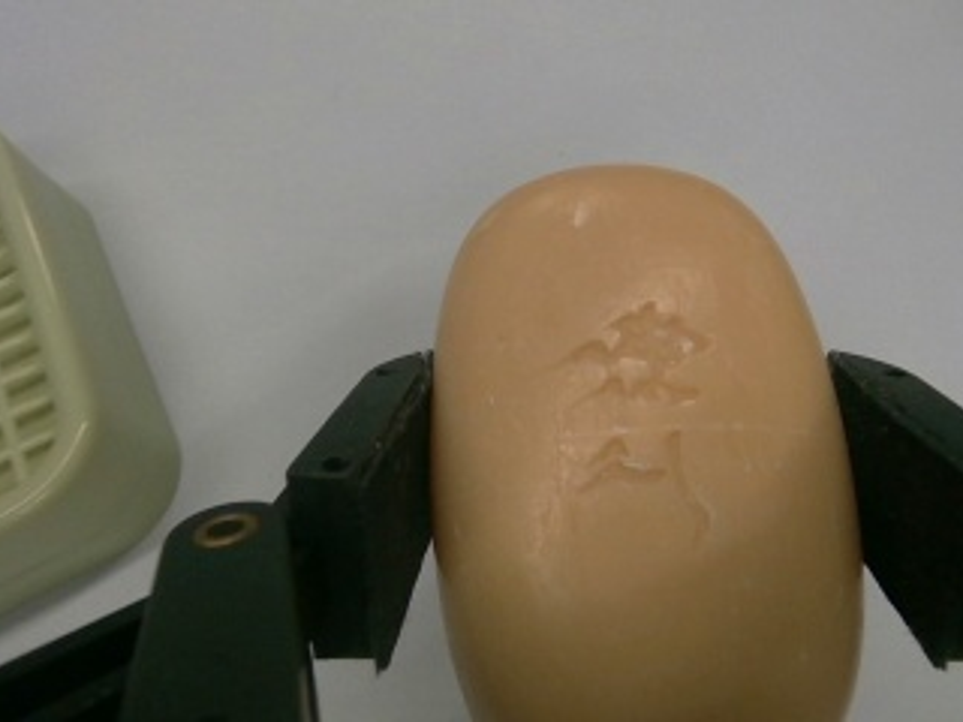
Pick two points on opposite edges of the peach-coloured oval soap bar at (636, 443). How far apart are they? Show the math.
Real size ≈ 5.3 cm
Endpoints: (434, 443), (844, 443)
Size in pixels = 844 − 434 = 410 px
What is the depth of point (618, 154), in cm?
20.9
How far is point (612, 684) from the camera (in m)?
0.070
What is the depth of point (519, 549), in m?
0.074
